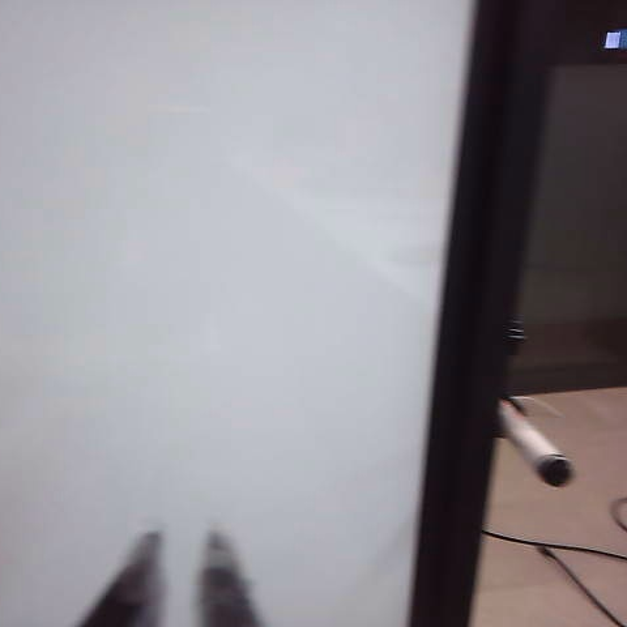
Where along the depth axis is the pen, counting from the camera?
319 millimetres
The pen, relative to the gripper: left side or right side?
right
